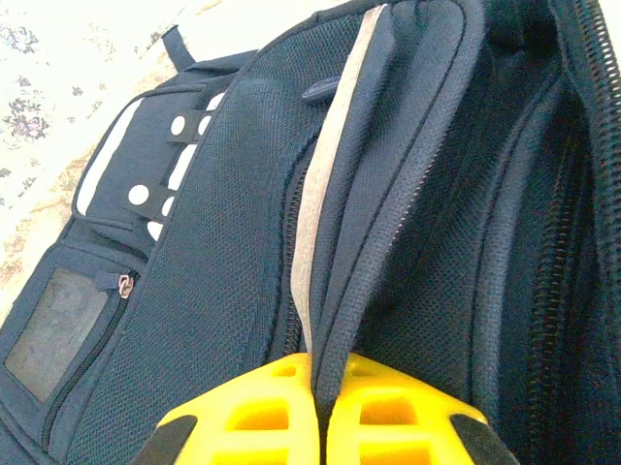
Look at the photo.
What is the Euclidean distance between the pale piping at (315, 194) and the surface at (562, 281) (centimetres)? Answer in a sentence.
The pale piping at (315, 194) and the surface at (562, 281) sit about 5.6 cm from each other.
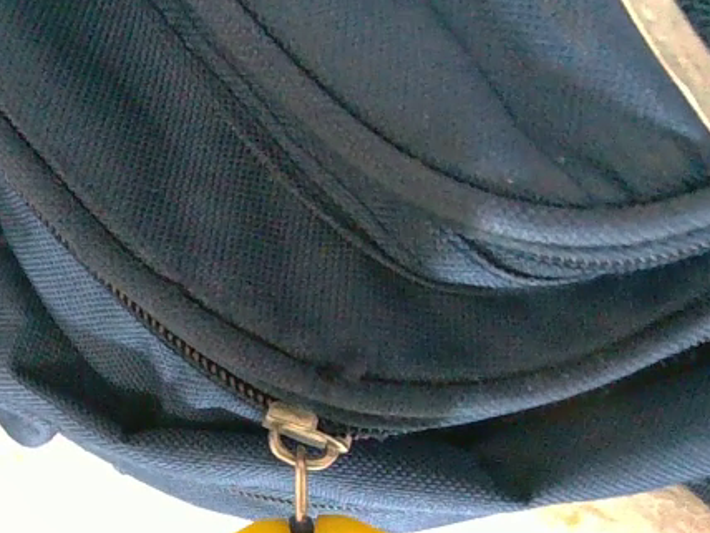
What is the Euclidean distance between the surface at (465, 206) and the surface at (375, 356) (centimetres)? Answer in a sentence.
The surface at (465, 206) and the surface at (375, 356) sit about 3.0 cm from each other.
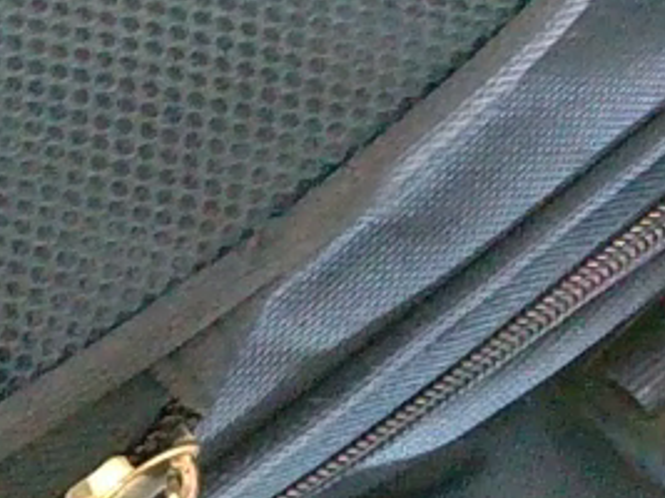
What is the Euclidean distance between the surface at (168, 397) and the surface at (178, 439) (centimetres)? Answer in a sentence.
The surface at (168, 397) and the surface at (178, 439) sit about 0.4 cm from each other.
